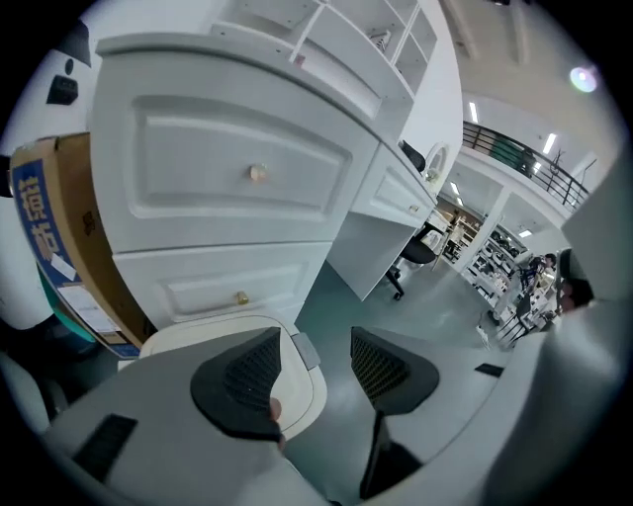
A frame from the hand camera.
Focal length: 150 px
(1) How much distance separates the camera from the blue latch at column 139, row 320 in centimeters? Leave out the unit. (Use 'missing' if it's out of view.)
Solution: missing
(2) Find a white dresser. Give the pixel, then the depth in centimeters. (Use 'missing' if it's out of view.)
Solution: column 247, row 178, 16.0 cm
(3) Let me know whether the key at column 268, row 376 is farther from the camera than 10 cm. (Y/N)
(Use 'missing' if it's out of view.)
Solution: missing
